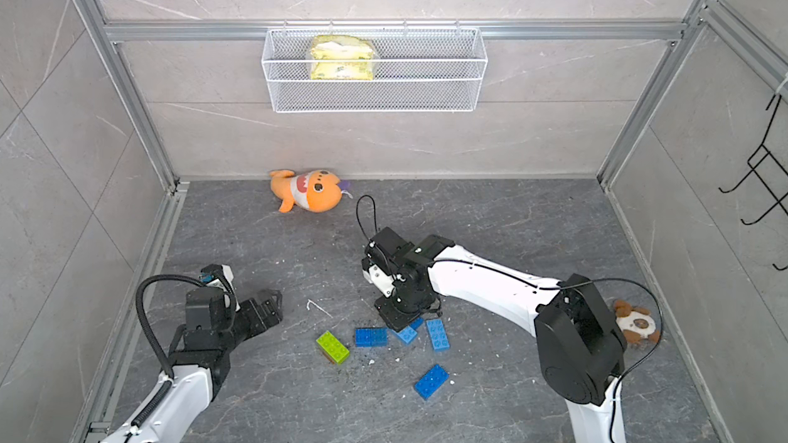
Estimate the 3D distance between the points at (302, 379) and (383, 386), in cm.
15.8
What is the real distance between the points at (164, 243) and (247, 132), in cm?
34.3
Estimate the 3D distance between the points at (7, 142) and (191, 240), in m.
0.46
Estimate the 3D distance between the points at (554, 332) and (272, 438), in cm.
56.4
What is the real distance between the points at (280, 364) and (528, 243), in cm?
63.6
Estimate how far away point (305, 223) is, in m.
1.14
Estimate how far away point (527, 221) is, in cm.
114.9
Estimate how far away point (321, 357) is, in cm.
91.9
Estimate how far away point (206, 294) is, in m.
0.69
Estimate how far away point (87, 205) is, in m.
0.92
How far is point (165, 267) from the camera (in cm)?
106.1
